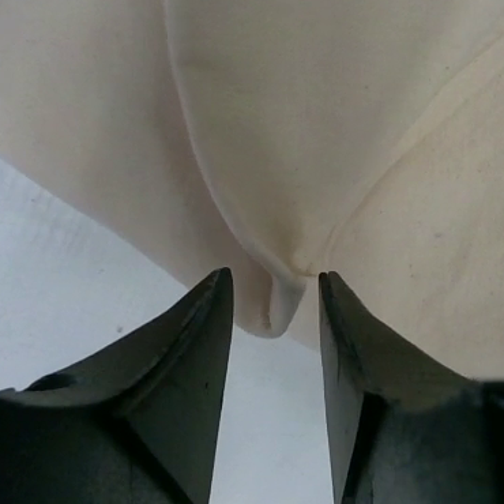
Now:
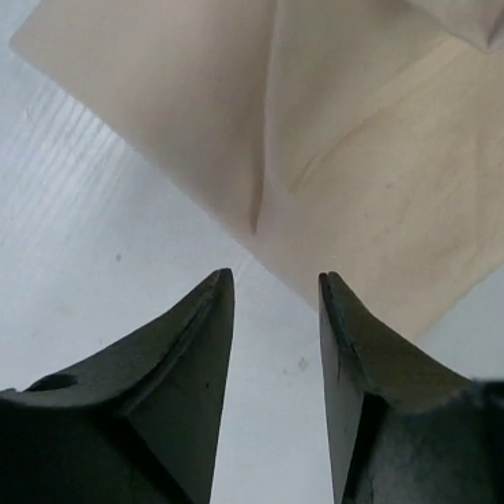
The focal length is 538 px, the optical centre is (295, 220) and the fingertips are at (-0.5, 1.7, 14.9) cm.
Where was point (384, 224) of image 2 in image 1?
[436, 283]
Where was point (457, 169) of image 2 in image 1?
out of view
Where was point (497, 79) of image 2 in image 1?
out of view
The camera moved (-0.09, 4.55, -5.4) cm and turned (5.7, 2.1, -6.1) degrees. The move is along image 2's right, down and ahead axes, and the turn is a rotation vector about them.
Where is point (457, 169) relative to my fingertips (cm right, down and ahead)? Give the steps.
Match in image 1: out of view, so can't triangulate
Estimated depth ≈ 26.0 cm
Right of the camera = (x - centre x) * depth / focal length = (457 - 295) * 26.0 / 538 = 7.8 cm
Down from the camera = (y - centre y) * depth / focal length = (169 - 220) * 26.0 / 538 = -2.5 cm
Offset = (right, down, depth) - fingertips = (7.8, -2.5, 26.0) - (-0.5, 1.7, 14.9) = (8.3, -4.2, 11.1) cm
Between the fingers? no
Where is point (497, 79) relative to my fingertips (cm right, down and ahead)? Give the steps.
Match in image 1: out of view, so can't triangulate
Estimated depth ≈ 25.3 cm
Right of the camera = (x - centre x) * depth / focal length = (497 - 295) * 25.3 / 538 = 9.5 cm
Down from the camera = (y - centre y) * depth / focal length = (79 - 220) * 25.3 / 538 = -6.6 cm
Offset = (right, down, depth) - fingertips = (9.5, -6.6, 25.3) - (-0.5, 1.7, 14.9) = (10.0, -8.3, 10.4) cm
Between the fingers? no
